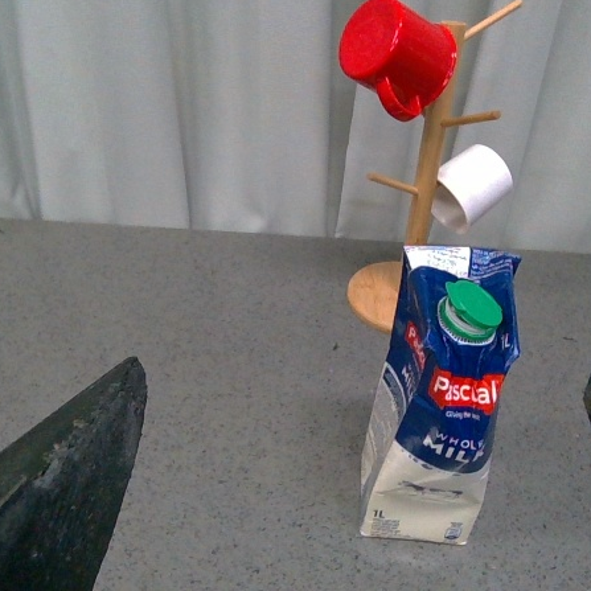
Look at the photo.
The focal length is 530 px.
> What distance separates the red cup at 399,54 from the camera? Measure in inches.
15.4
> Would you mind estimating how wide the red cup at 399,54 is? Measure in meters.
0.092
